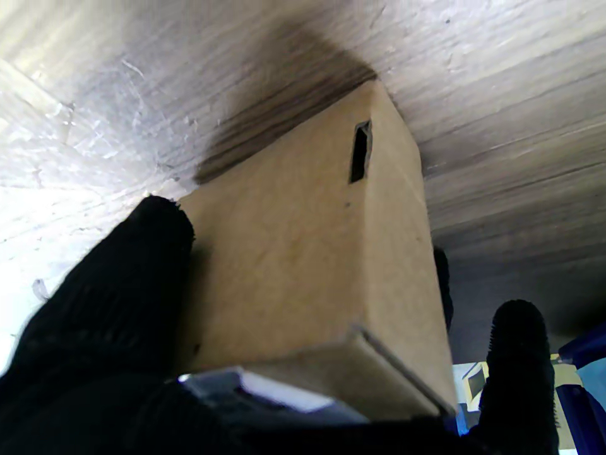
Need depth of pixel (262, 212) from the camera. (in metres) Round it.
about 0.11 m
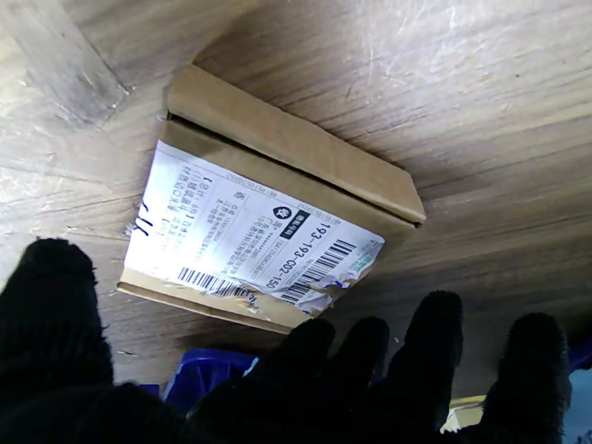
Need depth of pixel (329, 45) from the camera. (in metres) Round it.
about 0.12 m
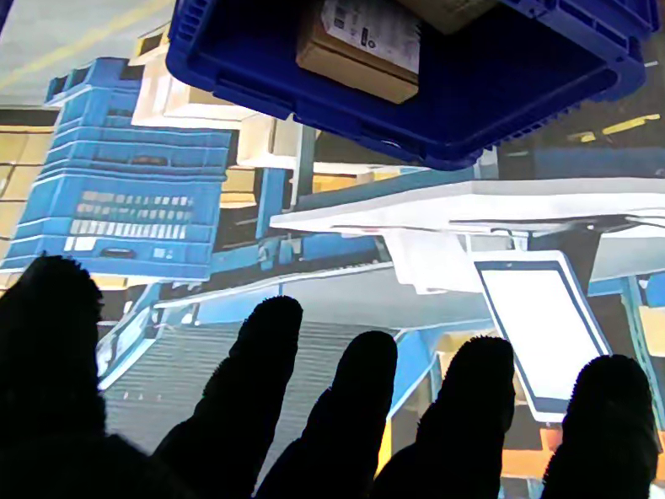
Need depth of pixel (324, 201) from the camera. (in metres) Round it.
about 0.42 m
